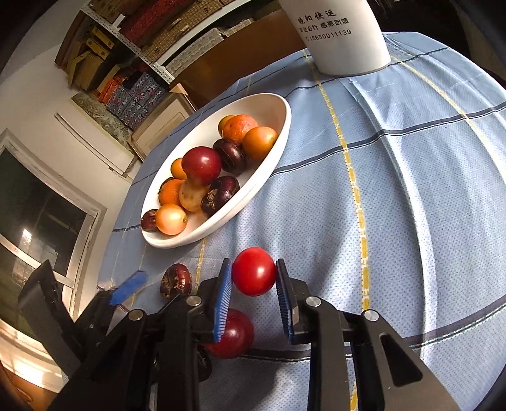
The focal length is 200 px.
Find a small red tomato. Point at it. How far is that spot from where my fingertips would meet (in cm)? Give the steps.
Where the fingertips would meet: pixel (256, 269), depth ≈ 12.9 cm
Small red tomato: pixel (253, 276), depth ≈ 11.3 cm
Ahead = object depth - fingertip depth = 11.3 - 12.9 = -1.6 cm
Right of the fingertips ≈ -0.2 cm
Down from the fingertips ≈ 0.0 cm
Distance = √(ahead² + right² + down²) = √((-1.6)² + (-0.2)² + 0.0²) = 1.6 cm
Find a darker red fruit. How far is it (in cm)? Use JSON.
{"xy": [232, 336], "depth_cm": 10.5}
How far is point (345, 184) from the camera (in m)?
0.144
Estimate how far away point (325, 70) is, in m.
0.239
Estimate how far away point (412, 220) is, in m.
0.099
